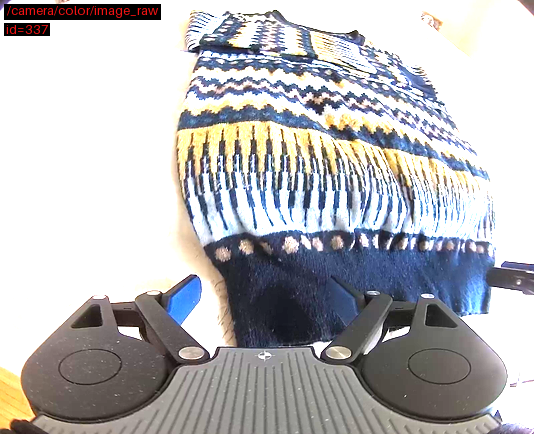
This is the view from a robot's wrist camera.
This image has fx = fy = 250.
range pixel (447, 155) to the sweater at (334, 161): 0.17 m
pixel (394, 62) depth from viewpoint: 0.32 m
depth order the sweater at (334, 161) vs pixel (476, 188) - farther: pixel (476, 188)
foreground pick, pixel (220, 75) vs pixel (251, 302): pixel (251, 302)
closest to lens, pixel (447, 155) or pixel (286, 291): pixel (286, 291)
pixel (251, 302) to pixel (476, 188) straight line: 0.28 m
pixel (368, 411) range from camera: 0.04 m
